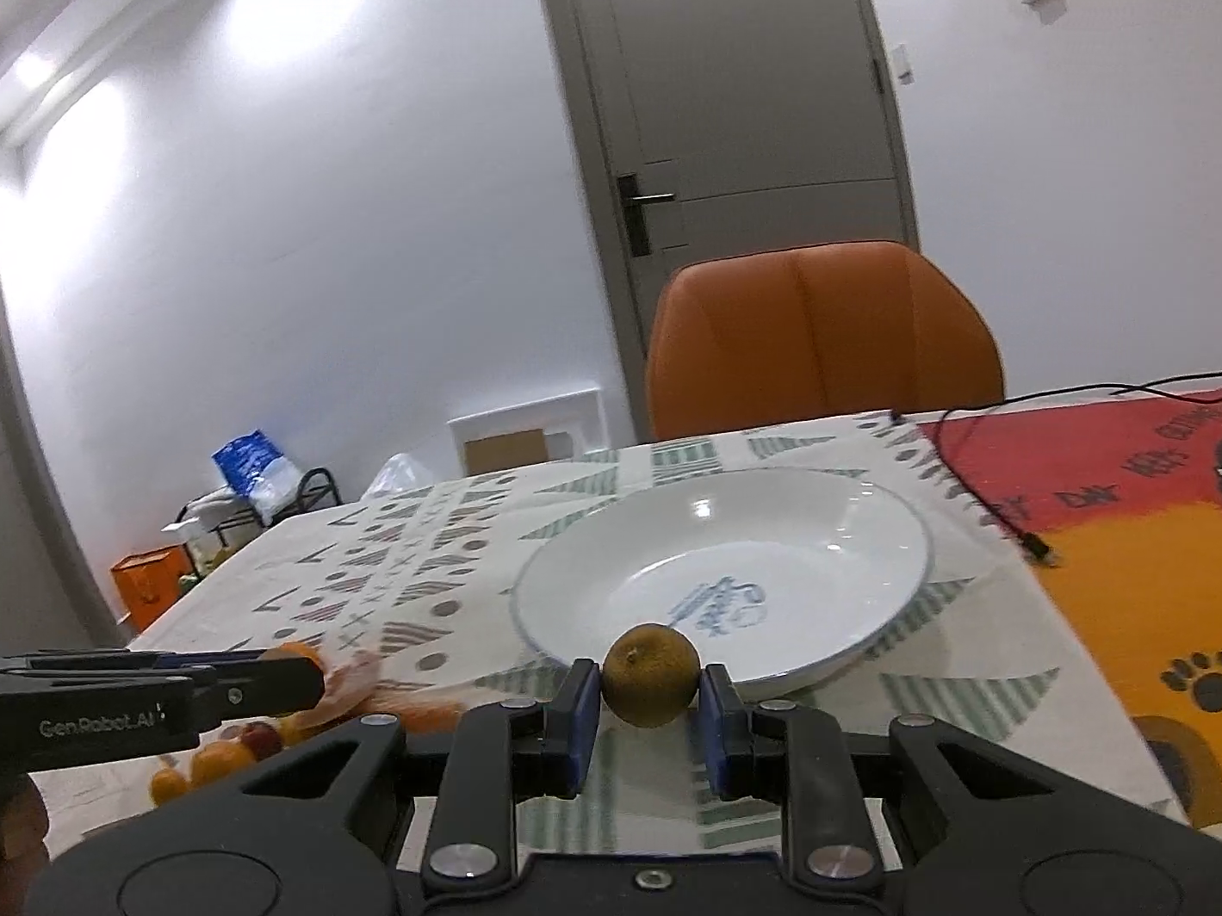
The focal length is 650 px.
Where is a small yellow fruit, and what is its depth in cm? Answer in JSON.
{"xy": [652, 666], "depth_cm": 12.9}
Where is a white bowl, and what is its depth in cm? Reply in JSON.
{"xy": [781, 572], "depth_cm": 34.7}
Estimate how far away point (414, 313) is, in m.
1.71
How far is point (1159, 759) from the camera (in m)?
0.18
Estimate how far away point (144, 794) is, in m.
0.25
